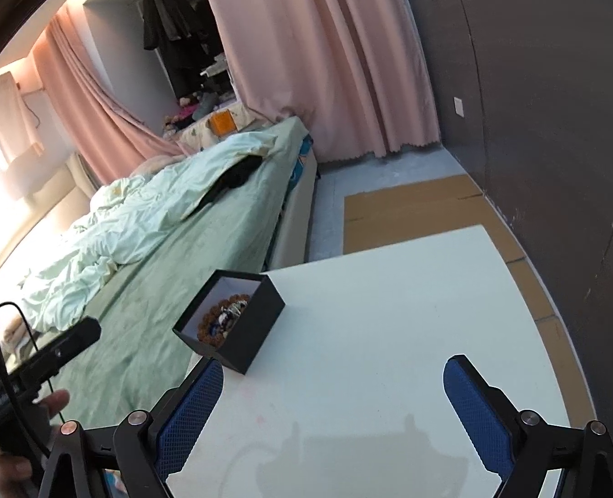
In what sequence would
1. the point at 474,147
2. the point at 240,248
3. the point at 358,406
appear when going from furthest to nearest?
the point at 474,147 > the point at 240,248 > the point at 358,406

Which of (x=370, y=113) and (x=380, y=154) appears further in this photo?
(x=380, y=154)

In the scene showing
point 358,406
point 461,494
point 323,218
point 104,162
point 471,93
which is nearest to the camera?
point 461,494

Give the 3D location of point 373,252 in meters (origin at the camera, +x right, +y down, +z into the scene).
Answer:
(0.093, 0.004, 0.385)

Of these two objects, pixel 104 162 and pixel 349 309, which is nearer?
pixel 349 309

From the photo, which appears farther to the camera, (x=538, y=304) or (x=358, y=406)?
(x=538, y=304)

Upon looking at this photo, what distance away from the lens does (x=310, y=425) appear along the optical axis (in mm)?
230

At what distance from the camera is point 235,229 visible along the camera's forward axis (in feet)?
2.078

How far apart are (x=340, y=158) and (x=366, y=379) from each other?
1609 millimetres

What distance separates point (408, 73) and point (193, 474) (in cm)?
172.3

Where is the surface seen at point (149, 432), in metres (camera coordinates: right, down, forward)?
(-0.048, 0.051, 0.059)

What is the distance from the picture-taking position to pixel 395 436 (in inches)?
7.54

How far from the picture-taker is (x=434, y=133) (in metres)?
1.471

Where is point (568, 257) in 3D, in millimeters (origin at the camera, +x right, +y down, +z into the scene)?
(666, -4, 484)

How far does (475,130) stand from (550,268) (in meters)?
0.677

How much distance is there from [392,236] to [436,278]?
78.7 cm

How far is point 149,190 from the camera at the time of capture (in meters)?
1.174

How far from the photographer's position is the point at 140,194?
118.5 centimetres

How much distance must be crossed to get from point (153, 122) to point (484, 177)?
2.309 m

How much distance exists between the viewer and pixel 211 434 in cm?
25.3

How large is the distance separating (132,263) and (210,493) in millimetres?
738

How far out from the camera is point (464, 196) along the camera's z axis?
1.098 m

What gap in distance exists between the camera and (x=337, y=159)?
5.571 feet
